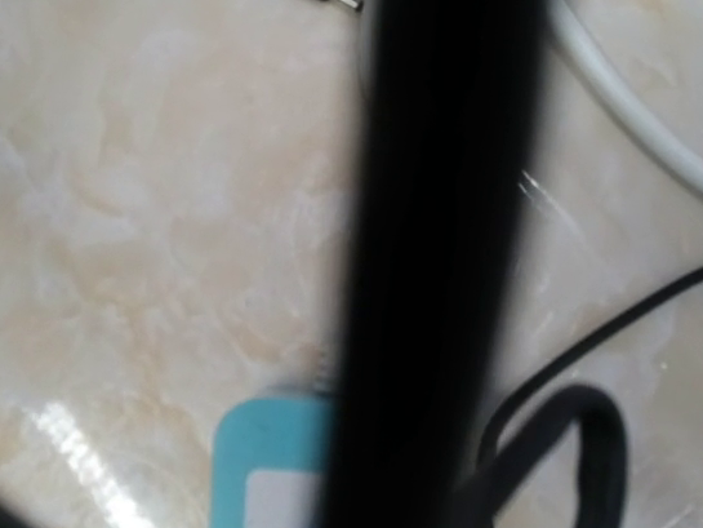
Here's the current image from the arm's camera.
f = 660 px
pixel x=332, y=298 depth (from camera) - 6 in
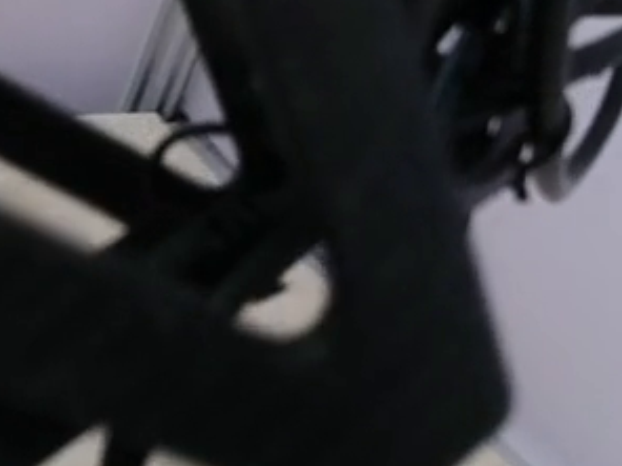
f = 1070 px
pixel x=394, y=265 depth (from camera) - 3 in
